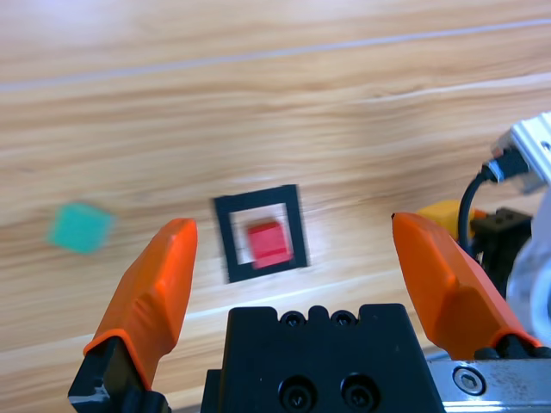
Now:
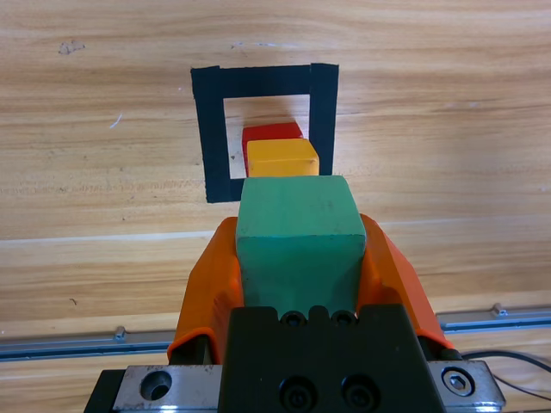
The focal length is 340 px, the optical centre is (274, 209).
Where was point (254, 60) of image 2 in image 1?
[248, 188]
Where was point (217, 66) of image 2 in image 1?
[227, 195]
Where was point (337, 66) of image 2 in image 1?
[296, 185]
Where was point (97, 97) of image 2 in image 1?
[155, 223]
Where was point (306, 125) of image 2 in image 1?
[285, 221]
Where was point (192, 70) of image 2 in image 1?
[214, 199]
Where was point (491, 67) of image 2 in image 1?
[384, 172]
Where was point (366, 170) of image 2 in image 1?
[329, 244]
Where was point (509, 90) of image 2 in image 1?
[400, 182]
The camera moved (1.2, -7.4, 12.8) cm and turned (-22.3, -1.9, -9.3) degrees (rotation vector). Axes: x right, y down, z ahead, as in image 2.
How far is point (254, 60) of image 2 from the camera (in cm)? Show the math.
Same point in image 1: (248, 188)
Lens distortion: small
Without the rotation = (248, 188) rotated by (22.3, 1.9, 9.3) degrees = (273, 42)
Shift in x = 273 − 254 = 19 px
Pixels from centre = 273 − 274 = -1 px
Depth = (focal length × move right − pixels from centre × move ahead) ÷ shift = (340 × 1.2 − (-1) × 12.8) ÷ 19 = (408 − (-12.8)) ÷ 19 = 420.8 ÷ 19 = 22.1 cm
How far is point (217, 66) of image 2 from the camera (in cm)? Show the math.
Same point in image 1: (227, 195)
Lens distortion: small
Without the rotation = (227, 195) rotated by (22.3, 1.9, 9.3) degrees = (249, 46)
Shift in x = 249 − 217 = 32 px
Pixels from centre = 249 − 274 = -25 px
Depth = (focal length × move right − pixels from centre × move ahead) ÷ shift = (340 × 1.2 − (-25) × 12.8) ÷ 32 = (408 − (-320)) ÷ 32 = 728 ÷ 32 = 22.8 cm
